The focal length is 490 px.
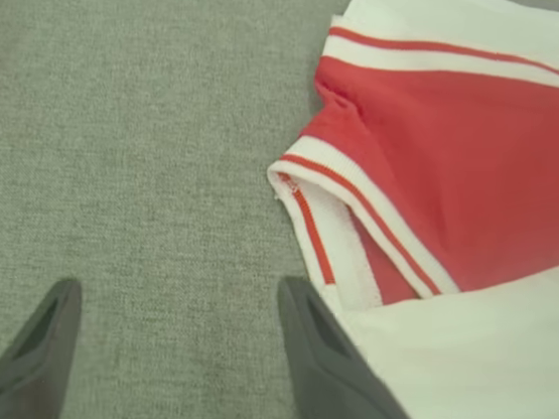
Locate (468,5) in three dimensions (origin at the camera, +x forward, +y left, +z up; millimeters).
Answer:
(306, -100, 109)

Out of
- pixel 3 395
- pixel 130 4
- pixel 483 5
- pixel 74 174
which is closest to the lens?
pixel 3 395

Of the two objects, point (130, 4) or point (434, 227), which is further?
point (130, 4)

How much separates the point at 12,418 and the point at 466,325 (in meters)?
0.150

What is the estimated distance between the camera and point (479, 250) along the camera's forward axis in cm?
20.2

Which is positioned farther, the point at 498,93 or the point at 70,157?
the point at 498,93

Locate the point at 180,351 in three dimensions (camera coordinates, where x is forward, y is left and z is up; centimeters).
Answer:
(15.9, 3.3, -4.8)

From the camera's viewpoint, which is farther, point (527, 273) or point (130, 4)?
point (130, 4)

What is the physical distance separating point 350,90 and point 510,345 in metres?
0.117

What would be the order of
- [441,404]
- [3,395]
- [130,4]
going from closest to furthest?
[3,395] < [441,404] < [130,4]

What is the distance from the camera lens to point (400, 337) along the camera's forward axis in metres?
0.169

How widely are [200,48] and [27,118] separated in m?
0.087

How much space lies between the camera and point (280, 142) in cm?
21.4

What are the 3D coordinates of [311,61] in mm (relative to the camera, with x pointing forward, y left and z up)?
(247, -13, 68)

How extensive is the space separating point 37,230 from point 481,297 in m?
0.160

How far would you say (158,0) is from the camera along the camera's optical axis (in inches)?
9.86

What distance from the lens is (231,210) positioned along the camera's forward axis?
191mm

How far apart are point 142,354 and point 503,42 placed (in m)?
0.241

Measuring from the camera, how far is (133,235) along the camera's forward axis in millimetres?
175

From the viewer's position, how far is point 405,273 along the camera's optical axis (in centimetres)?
19.1

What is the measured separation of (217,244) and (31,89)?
0.349 ft

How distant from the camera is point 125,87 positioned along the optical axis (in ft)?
0.695

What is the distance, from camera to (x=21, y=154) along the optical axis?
182 mm
